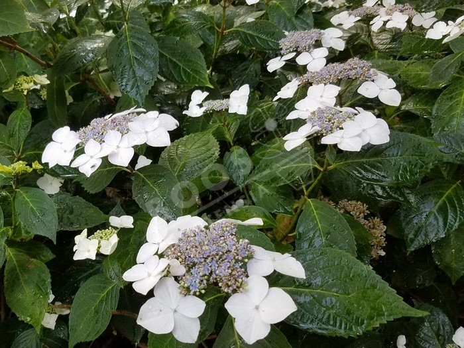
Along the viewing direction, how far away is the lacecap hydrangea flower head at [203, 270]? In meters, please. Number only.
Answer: 0.501
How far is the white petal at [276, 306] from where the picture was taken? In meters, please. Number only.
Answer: 0.481
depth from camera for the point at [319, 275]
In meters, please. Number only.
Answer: 0.543
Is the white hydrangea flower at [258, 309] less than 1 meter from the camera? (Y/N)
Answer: Y
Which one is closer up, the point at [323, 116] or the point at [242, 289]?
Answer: point at [242, 289]
